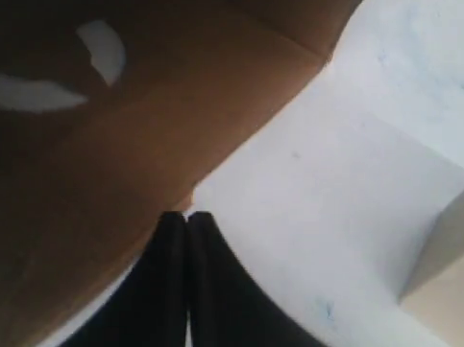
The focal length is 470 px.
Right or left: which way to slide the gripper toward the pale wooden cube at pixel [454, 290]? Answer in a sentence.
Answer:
It's right for the pale wooden cube at pixel [454, 290].
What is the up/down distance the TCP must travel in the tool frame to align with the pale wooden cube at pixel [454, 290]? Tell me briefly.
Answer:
About 0.031 m down.
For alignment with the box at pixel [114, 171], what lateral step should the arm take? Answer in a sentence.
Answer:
That's 0.027 m to the left.
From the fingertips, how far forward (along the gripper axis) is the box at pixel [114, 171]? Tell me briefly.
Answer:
0.067 m.
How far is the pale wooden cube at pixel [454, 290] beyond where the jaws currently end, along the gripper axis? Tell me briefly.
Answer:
About 0.020 m, forward only.
